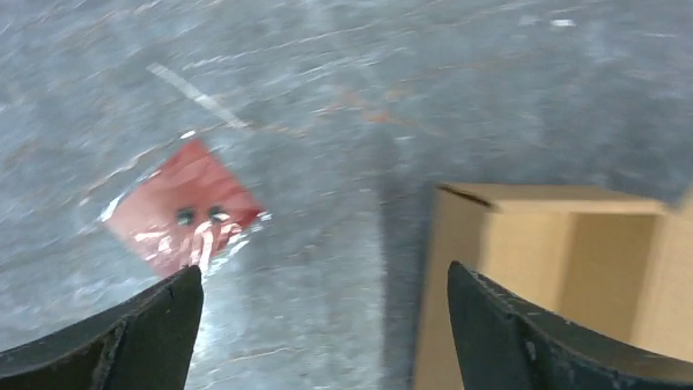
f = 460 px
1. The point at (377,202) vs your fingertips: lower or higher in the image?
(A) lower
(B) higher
(B)
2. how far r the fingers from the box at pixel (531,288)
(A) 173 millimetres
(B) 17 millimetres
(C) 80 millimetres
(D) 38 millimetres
(A)
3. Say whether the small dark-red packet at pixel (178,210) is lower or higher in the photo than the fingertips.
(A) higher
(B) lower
(A)
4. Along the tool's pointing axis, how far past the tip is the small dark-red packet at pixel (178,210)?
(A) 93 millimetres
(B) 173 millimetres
(A)
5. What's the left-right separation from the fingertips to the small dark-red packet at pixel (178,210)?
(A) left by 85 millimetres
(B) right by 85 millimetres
(A)
